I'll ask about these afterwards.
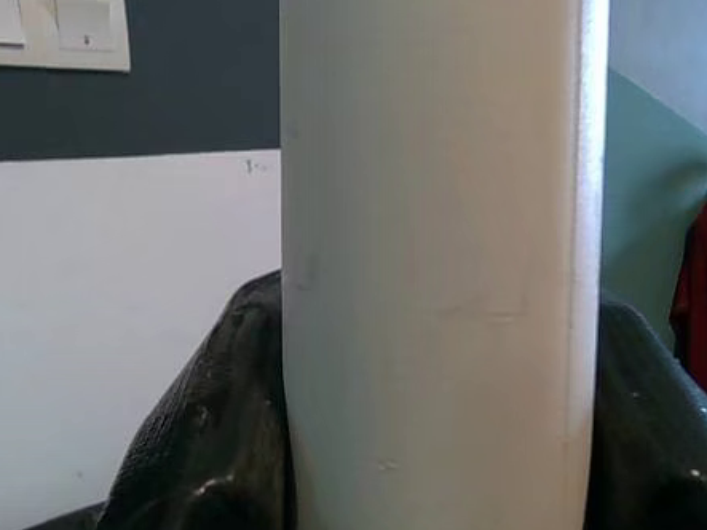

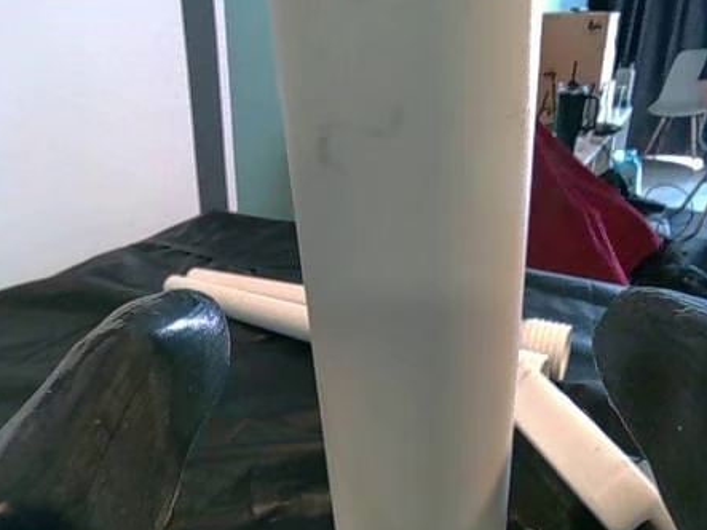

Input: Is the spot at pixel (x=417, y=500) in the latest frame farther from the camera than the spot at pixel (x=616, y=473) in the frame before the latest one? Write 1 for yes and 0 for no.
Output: 1
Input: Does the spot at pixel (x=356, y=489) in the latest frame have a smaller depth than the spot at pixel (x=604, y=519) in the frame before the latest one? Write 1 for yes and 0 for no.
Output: 0
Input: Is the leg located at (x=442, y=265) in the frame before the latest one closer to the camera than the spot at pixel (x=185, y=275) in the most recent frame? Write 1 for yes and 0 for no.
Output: 1
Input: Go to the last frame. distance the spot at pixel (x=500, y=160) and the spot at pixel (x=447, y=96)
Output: Roughly 1.1 cm.
